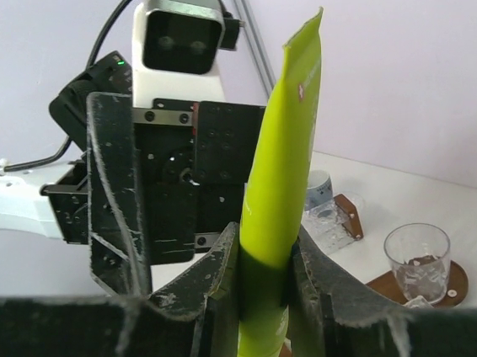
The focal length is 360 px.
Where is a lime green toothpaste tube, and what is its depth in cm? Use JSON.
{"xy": [276, 191], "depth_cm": 10.5}
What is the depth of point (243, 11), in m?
0.91
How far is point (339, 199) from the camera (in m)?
0.69
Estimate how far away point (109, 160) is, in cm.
17.7
